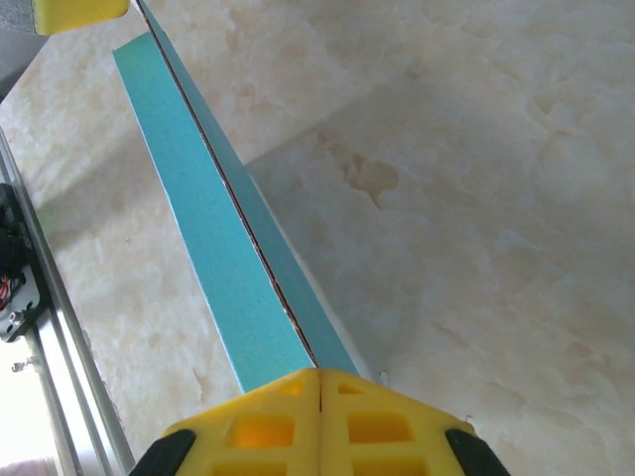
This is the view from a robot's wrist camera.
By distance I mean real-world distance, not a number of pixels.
| line length point (70, 371) to point (530, 225) | 38.9 centimeters |
| z offset point (140, 279) from point (453, 211) | 10.4 centimeters |
| camera proximity point (70, 371) vs point (357, 240) | point (357, 240) |
| farther from camera (point (531, 96) vs point (616, 274)) | point (531, 96) |
